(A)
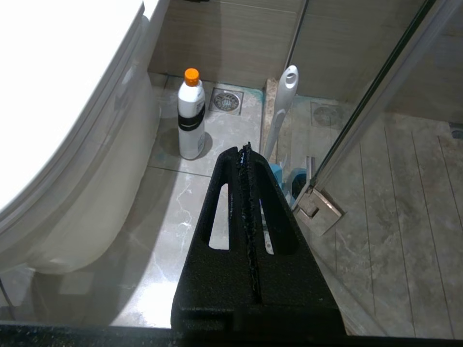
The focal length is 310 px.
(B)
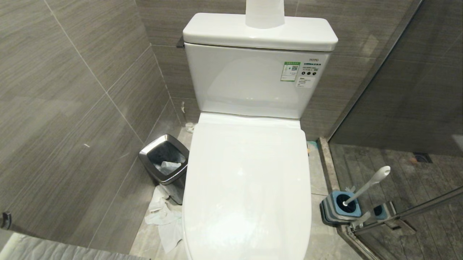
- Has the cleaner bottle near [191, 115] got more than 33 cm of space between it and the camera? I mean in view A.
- yes
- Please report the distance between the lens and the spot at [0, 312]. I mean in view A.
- 60.3 cm
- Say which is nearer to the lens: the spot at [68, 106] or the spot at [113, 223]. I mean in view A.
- the spot at [68, 106]
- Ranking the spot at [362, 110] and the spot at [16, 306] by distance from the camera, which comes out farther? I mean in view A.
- the spot at [16, 306]
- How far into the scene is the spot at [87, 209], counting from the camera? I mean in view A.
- 54.8 cm
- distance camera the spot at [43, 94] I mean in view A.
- 36.4 cm
